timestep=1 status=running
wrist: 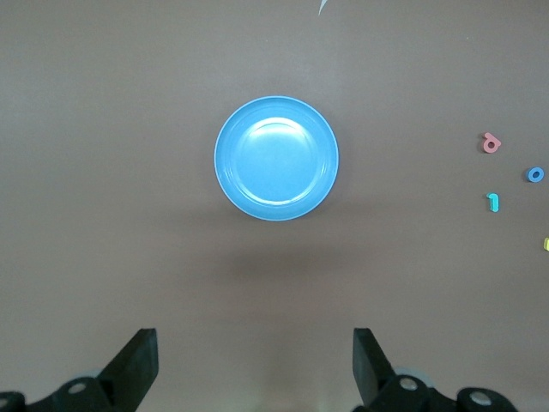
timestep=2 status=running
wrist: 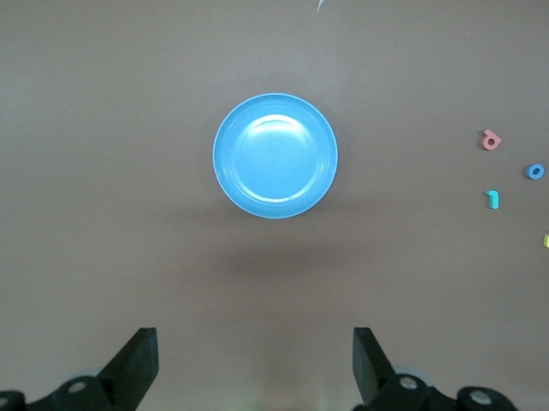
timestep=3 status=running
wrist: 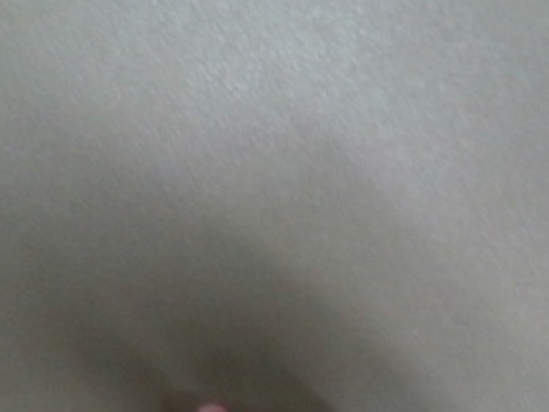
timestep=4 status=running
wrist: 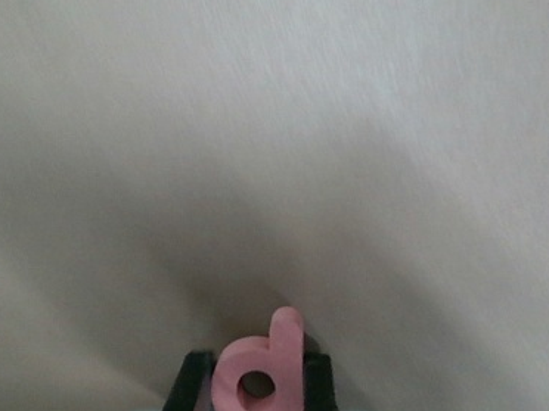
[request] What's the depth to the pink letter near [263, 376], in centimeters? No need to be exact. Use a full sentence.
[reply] From the viewpoint of this photo, the pink letter near [263, 376] is 16 cm away.
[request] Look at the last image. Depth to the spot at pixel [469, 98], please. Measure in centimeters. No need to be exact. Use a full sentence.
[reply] The camera sees the spot at pixel [469, 98] at a depth of 15 cm.
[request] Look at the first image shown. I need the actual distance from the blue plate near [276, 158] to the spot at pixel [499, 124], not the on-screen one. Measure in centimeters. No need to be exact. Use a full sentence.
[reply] The real-world distance between the blue plate near [276, 158] and the spot at pixel [499, 124] is approximately 37 cm.
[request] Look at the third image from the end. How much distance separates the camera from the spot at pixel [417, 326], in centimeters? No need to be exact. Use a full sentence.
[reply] The range from the camera to the spot at pixel [417, 326] is 61 cm.
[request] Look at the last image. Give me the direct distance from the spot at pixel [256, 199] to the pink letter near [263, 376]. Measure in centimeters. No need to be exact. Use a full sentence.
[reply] A string stretched from the spot at pixel [256, 199] to the pink letter near [263, 376] would measure 5 cm.
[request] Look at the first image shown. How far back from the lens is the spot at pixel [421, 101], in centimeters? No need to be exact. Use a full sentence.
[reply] The range from the camera to the spot at pixel [421, 101] is 53 cm.
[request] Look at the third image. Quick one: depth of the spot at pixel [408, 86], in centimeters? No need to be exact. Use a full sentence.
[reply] In camera coordinates, the spot at pixel [408, 86] has a depth of 15 cm.
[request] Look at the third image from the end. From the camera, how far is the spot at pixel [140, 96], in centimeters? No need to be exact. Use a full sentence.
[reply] The distance between the camera and the spot at pixel [140, 96] comes out to 53 cm.
